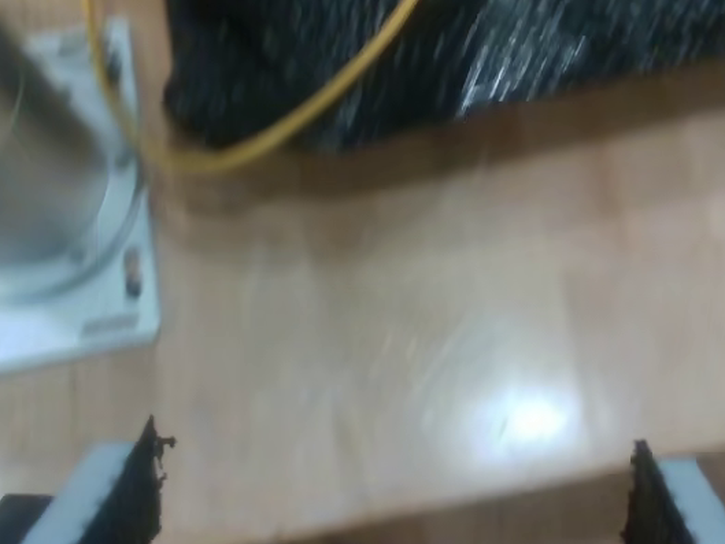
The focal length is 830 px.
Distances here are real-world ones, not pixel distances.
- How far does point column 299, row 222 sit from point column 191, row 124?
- 3.1 inches
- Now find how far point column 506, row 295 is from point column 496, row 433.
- 2.8 inches
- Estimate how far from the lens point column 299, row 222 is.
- 18.4 inches
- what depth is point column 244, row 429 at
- 17.5 inches
